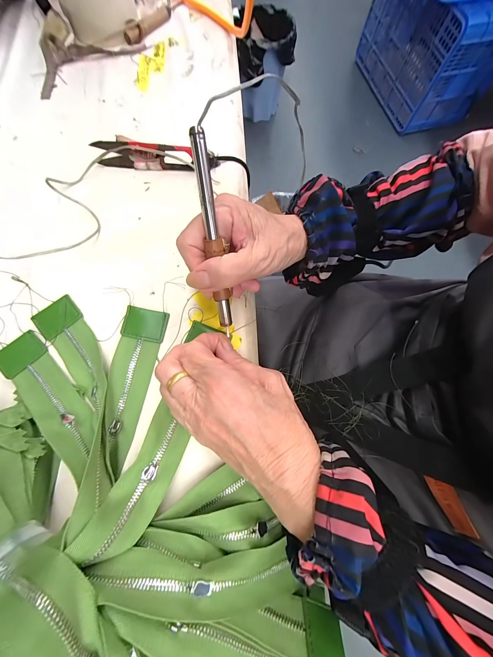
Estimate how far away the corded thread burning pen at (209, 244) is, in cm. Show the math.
Edges: (200, 125), (228, 338)
Real span parallel to the image plane ~ 14.6 cm
Span in pixels = sqrt((228 - 200)**2 + (338 - 125)**2) = 215 px
Focal length ~ 260 px
Distance = focal length * real span / span in pixels = 260 * 14.6 / 215 = 17.7 cm
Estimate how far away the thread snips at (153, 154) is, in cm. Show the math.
Edges: (91, 146), (222, 159)
Real span parallel to the image plane ~ 12.9 cm
Span in pixels = sqrt((222 - 91)**2 + (159 - 146)**2) = 132 px
Distance = focal length * real span / span in pixels = 260 * 12.9 / 132 = 25.4 cm
